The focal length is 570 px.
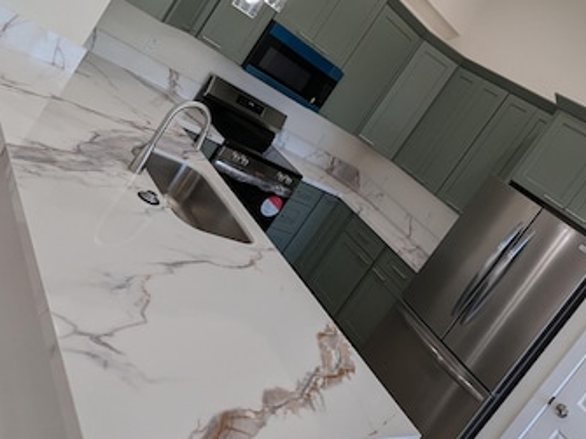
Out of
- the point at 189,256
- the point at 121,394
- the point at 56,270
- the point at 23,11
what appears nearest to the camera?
the point at 121,394

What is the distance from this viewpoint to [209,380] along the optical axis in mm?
1252

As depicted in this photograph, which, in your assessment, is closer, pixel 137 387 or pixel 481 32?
pixel 137 387

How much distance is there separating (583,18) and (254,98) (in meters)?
2.38

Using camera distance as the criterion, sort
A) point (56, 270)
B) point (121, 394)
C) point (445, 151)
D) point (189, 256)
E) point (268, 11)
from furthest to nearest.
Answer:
point (445, 151)
point (268, 11)
point (189, 256)
point (56, 270)
point (121, 394)

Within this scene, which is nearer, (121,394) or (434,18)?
(121,394)

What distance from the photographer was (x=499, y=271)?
118 inches

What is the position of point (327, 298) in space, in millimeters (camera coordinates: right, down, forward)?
(270, 567, 4185)

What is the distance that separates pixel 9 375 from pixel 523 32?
12.6 feet

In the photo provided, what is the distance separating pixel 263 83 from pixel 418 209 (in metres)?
1.52

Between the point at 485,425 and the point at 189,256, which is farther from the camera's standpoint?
the point at 485,425

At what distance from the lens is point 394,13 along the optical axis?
3863 mm

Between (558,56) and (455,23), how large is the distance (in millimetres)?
898

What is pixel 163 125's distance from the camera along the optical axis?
6.31 feet

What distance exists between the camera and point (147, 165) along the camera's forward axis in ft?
7.94

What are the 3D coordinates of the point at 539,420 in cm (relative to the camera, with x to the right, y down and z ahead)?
(124, 102, 277)

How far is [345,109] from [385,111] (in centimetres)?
33

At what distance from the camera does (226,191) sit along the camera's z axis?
2351 millimetres

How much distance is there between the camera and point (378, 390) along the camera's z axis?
1.58m

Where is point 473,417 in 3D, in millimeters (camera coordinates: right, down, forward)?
(962, 1051, 2978)

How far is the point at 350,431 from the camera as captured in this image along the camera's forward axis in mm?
1365

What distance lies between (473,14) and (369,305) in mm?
2461

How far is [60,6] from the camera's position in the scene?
2618 mm
